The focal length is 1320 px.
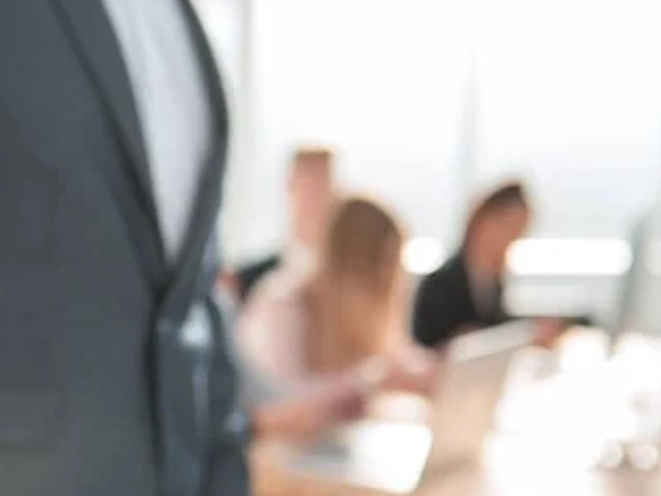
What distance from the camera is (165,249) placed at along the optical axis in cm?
110

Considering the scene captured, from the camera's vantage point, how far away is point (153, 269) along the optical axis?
3.59 ft

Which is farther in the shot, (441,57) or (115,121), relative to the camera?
(441,57)

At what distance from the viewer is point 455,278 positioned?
12.7 feet

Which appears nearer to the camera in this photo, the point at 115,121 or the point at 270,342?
the point at 115,121

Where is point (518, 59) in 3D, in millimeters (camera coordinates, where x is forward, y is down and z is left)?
(7220, -1008, -1001)

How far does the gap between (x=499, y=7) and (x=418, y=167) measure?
1.13 metres

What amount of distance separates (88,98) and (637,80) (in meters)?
6.14

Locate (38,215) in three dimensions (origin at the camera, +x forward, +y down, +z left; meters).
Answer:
(1.00, -0.02, 0.22)

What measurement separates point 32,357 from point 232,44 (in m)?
5.51

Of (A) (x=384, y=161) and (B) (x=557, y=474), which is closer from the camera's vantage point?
(B) (x=557, y=474)

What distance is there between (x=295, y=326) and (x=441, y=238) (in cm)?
488

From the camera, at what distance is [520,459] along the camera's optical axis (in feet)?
8.02

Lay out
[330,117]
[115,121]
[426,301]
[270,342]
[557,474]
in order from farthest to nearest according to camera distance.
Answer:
[330,117] > [426,301] > [270,342] > [557,474] > [115,121]

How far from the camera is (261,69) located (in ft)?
22.6

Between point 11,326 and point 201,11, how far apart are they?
0.41 metres

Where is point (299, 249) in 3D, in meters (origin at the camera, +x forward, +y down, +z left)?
(3.69, 0.00, 0.09)

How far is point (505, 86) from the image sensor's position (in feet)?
24.5

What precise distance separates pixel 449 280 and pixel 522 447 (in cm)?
134

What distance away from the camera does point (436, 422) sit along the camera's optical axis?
2197 mm

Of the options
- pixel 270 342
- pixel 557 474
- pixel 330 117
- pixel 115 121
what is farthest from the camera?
pixel 330 117

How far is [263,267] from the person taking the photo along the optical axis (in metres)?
3.99

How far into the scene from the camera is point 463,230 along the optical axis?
4043 millimetres
